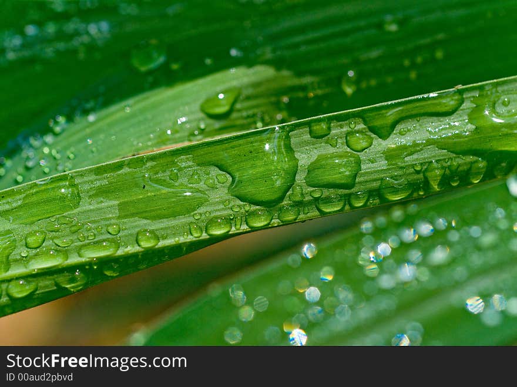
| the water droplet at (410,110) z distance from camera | 0.051 m |
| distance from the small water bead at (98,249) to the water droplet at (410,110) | 0.040 m |
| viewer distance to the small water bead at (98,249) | 0.052 m |
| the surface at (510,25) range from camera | 0.060 m |
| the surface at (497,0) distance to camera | 0.060 m |
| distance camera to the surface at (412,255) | 0.070 m |
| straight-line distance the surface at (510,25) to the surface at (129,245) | 0.058 m |
